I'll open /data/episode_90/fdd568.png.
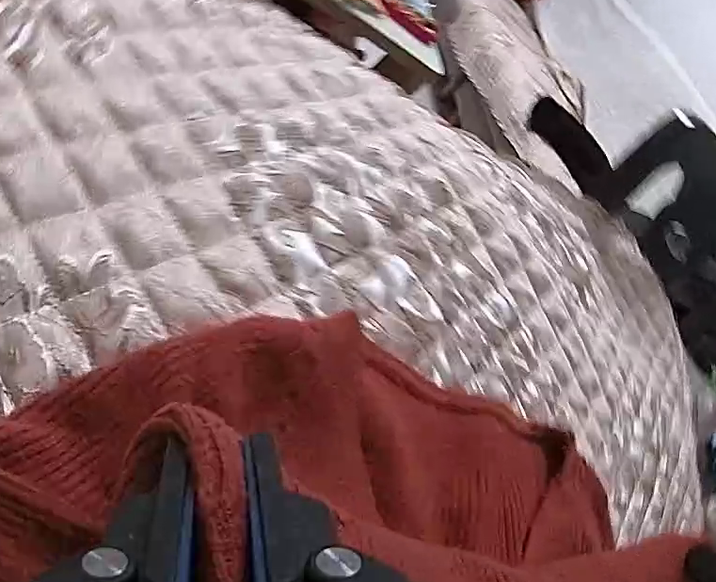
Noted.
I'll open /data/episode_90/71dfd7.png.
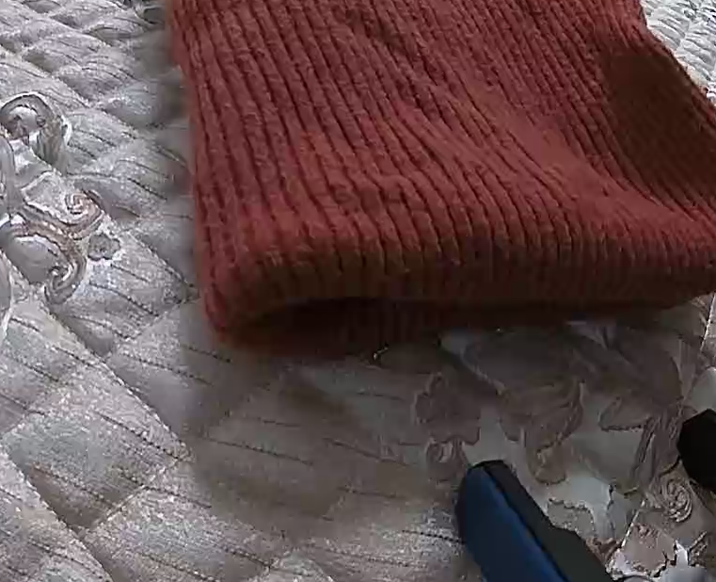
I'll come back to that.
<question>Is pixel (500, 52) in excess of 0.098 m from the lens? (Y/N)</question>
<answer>Y.</answer>
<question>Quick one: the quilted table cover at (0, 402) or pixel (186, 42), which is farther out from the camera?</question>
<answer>Pixel (186, 42).</answer>
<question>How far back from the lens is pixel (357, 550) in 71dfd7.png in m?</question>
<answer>Approximately 0.107 m.</answer>
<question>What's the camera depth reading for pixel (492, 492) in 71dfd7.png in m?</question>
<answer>Approximately 0.104 m.</answer>
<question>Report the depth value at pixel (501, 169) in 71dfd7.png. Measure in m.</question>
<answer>Approximately 0.131 m.</answer>
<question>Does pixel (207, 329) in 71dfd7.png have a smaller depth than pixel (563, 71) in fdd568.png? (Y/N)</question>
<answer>Y.</answer>
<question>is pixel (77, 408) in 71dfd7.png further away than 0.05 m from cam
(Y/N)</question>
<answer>Y.</answer>
